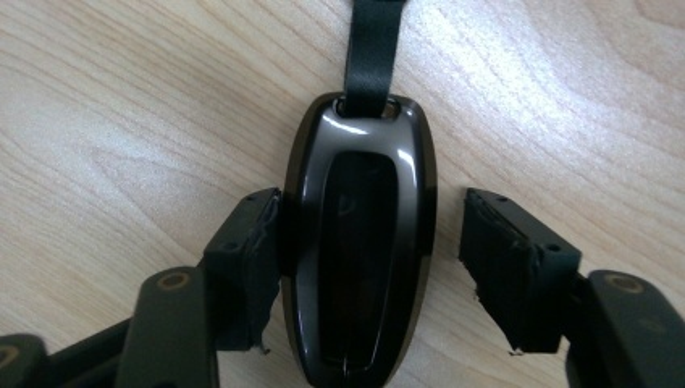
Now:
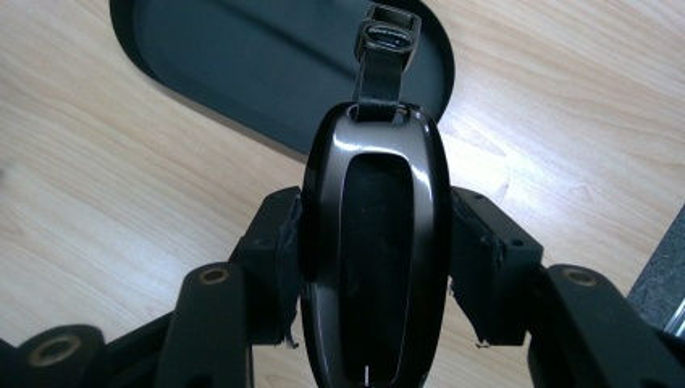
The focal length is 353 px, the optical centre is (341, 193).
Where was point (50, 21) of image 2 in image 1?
out of view
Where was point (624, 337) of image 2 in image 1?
on the gripper
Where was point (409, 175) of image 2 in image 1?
moved
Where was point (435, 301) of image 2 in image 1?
on the gripper
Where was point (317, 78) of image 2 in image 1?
out of view
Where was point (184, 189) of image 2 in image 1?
out of view
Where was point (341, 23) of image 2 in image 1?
out of view
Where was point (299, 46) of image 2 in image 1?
out of view
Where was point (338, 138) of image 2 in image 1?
moved
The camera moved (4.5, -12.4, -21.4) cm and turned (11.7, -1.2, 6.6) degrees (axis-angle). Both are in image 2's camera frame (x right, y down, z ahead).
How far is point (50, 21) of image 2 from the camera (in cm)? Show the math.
Same point in image 1: out of view, so can't triangulate
Depth: about 32.1 cm
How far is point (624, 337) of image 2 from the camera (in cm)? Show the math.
Same point in image 1: it moves with the camera, so can't triangulate
Depth: about 5.1 cm
